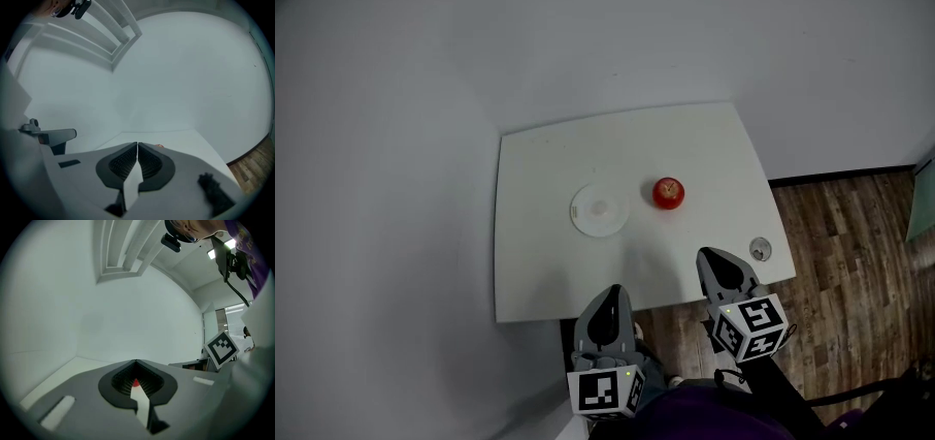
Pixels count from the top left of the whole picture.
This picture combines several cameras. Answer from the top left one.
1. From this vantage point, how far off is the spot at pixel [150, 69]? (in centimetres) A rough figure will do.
59
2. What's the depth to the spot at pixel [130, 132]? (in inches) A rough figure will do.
29
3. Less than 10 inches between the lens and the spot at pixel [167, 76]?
No
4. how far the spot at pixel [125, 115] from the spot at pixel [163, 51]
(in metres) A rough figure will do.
0.83
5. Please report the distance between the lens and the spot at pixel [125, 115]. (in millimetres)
758
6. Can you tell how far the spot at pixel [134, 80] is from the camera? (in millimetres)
675
